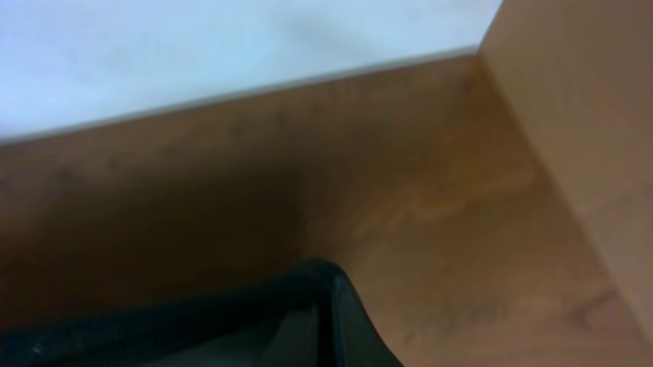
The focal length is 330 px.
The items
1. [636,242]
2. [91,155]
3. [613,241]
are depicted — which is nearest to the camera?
[636,242]

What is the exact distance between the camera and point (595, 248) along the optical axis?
1.756 feet

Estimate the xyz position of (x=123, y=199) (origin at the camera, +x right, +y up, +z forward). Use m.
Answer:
(-0.361, -0.031, 0.596)

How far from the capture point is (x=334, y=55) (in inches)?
26.11

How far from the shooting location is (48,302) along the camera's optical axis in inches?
20.79

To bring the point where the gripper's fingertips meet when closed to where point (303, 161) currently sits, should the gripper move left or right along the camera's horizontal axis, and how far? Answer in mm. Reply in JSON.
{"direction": "left", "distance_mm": 37}

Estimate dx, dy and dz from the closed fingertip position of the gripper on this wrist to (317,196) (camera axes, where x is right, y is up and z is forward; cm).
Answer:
(-1.0, 1.0, 49.2)

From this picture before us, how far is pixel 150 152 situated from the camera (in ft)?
2.078

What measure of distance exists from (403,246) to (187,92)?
0.506m

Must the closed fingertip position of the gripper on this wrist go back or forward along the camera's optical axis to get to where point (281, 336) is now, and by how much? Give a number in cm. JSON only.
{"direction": "back", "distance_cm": 3.4}

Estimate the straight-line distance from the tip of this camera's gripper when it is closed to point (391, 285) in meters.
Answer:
0.459

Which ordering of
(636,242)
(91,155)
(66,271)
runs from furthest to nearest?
1. (91,155)
2. (66,271)
3. (636,242)

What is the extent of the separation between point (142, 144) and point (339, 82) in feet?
1.347

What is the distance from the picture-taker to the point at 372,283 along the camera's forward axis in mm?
525

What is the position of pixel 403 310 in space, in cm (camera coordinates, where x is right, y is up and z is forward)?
(12.3, -19.8, 50.8)

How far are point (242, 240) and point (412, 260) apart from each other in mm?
284

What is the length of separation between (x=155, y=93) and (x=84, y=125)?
0.553 feet

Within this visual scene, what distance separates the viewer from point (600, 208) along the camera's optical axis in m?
0.521

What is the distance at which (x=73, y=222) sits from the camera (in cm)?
58.1

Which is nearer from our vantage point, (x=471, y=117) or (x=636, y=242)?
(x=636, y=242)

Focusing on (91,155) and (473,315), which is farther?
(91,155)

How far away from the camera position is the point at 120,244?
563mm

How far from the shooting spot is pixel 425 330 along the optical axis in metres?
0.495

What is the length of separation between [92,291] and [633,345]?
829mm

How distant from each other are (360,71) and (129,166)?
0.495 m

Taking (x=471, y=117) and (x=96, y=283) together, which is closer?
(x=96, y=283)

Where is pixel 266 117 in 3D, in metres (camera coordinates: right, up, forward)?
(-0.112, 0.127, 0.657)
